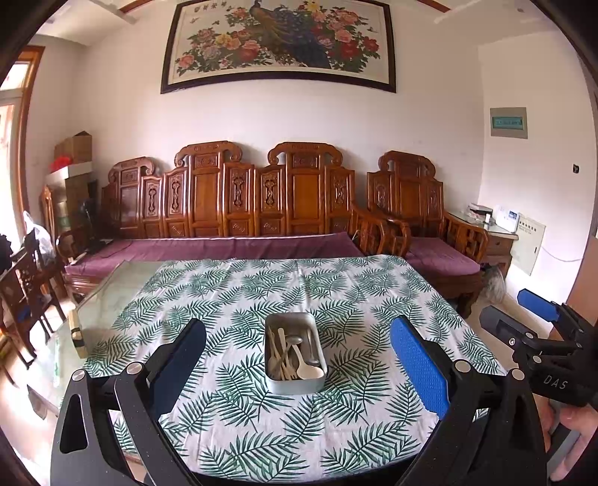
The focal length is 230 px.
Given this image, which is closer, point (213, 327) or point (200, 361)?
point (200, 361)

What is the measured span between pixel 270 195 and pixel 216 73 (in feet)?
3.44

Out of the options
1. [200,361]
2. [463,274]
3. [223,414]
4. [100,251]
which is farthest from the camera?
[100,251]

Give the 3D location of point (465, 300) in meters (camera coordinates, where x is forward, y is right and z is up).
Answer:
(1.245, 1.137, -0.312)

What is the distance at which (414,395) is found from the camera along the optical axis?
1.227 ft

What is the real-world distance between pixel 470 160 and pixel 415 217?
903mm

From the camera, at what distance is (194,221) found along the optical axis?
4.977 feet

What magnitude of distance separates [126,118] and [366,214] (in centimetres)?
202.8

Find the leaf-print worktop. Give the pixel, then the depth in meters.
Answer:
(336, 299), 0.714 meters

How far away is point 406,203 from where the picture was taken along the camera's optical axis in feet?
5.22

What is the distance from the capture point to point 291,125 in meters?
1.43

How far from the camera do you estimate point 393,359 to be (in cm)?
47.6

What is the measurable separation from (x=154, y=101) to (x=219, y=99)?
0.57m

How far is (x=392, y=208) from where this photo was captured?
5.225 ft

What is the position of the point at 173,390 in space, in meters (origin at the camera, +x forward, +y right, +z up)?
(0.074, -0.053, -0.057)

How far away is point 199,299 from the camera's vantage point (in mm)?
683

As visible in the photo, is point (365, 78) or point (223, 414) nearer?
point (223, 414)

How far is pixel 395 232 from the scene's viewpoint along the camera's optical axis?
1.19 m
